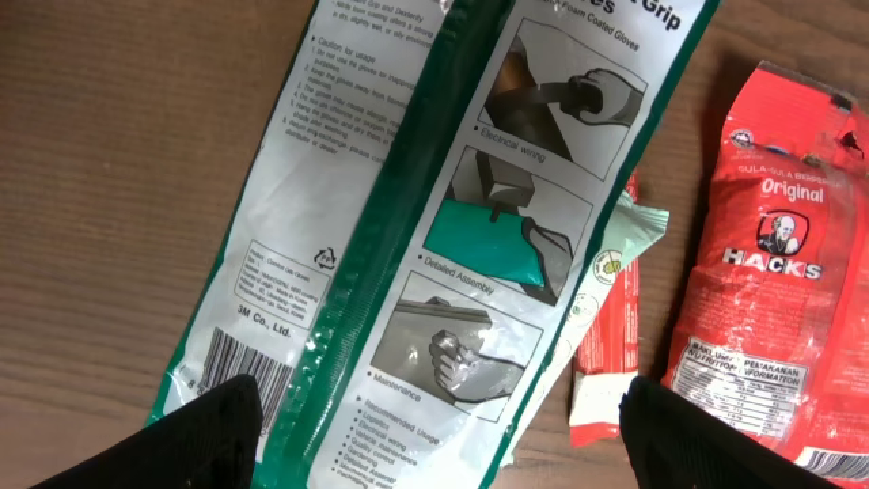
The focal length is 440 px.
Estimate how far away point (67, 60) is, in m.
0.168
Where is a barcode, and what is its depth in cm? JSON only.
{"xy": [234, 359], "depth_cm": 16.2}
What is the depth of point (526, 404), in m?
0.156
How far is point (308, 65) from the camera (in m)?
0.158
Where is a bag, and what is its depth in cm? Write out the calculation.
Pixel: (367, 306)
Edges: (264, 139), (576, 286)
Span in the image = sqrt((576 - 264)^2 + (286 - 139)^2) = 345 px
True span: about 12.5 cm
Depth = focal length * true span / span in the image = 440 * 12.5 / 345 = 15.9 cm
